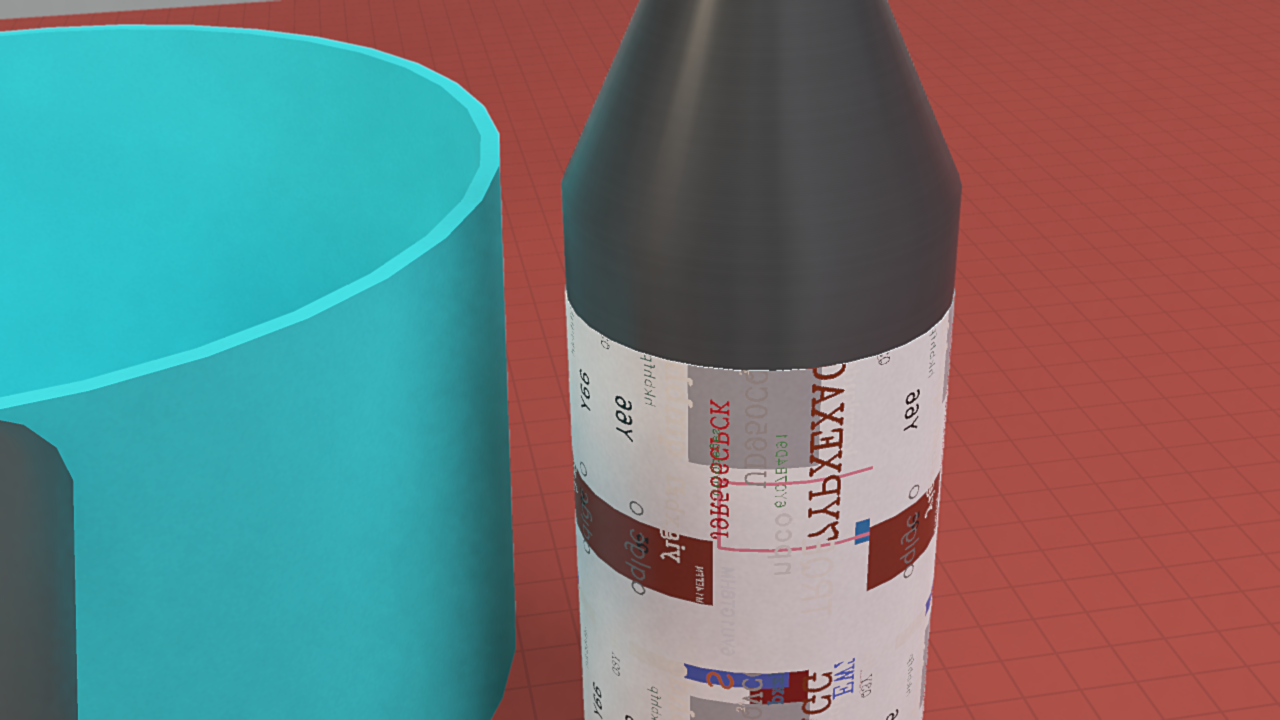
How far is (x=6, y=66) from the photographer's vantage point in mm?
332

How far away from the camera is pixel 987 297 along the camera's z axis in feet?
1.417

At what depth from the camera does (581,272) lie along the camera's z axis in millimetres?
213

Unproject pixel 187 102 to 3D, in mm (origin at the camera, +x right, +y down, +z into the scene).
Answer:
(-94, -53, 338)

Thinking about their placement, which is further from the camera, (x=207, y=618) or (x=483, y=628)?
(x=483, y=628)

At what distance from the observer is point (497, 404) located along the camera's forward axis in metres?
0.268

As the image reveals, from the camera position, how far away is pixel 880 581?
223mm

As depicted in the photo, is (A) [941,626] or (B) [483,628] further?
(A) [941,626]

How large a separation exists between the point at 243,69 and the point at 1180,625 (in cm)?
21.3

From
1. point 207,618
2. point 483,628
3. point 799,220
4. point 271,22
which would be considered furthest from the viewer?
point 271,22

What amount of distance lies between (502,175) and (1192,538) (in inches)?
10.35

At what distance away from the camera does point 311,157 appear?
1.094 ft

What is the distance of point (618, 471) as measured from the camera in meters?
0.219

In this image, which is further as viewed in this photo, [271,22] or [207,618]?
[271,22]

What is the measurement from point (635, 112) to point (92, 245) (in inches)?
7.50

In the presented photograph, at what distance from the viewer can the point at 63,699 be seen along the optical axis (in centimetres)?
13.7

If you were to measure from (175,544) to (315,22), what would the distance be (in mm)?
507

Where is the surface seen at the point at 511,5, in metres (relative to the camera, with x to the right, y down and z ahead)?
(-0.055, -0.152, 0.700)

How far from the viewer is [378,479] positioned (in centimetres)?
23.1

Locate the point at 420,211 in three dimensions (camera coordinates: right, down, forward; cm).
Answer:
(-4.3, -2.9, 31.6)

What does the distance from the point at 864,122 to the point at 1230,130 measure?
1.270ft

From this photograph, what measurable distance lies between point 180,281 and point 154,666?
157mm

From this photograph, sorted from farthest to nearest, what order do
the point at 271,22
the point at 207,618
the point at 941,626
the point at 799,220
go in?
the point at 271,22
the point at 941,626
the point at 207,618
the point at 799,220
